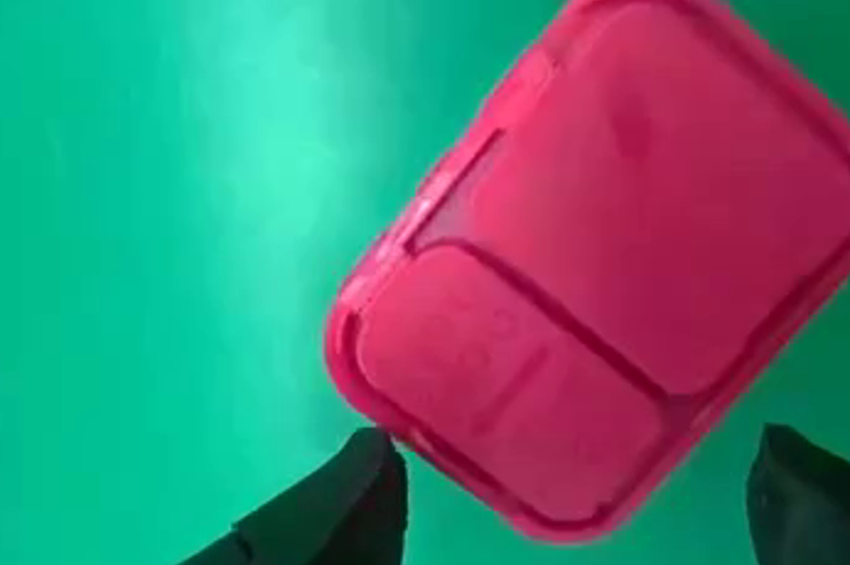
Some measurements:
To grasp the pink lid near (644, 217), the gripper must open about 2.3 inches.
The pink lid near (644, 217) has a depth from the camera of 3.5 inches.
